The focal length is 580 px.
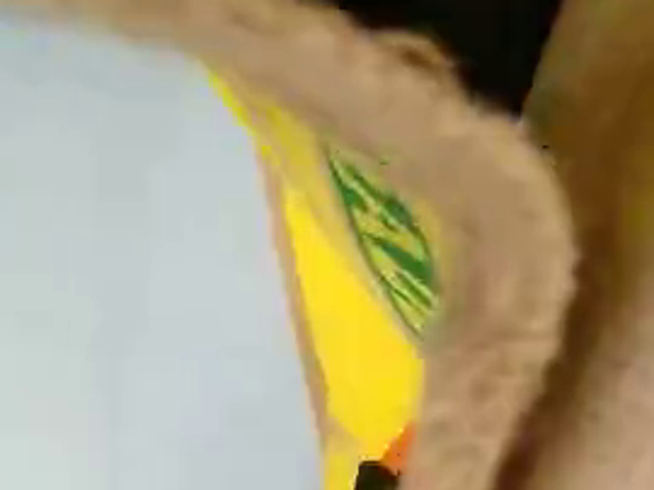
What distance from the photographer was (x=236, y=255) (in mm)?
1247

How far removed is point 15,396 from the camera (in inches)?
52.10

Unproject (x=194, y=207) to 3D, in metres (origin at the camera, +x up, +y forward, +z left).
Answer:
(0.065, 1.255, 0.254)

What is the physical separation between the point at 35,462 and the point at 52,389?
0.171 m

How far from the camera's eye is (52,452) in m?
1.317

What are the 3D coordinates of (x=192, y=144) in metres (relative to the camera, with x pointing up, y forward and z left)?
(0.186, 1.251, 0.252)

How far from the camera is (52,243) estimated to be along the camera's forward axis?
4.261 feet

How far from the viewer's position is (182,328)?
1.267 m

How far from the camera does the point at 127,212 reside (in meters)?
1.275

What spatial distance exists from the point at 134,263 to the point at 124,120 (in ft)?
0.902

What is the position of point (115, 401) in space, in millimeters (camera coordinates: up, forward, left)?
(-337, 1294, 442)

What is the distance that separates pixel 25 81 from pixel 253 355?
67.0cm

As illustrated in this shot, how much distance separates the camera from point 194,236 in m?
1.257

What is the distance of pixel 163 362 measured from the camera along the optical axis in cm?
127.6

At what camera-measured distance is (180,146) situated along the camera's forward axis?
1.255 m
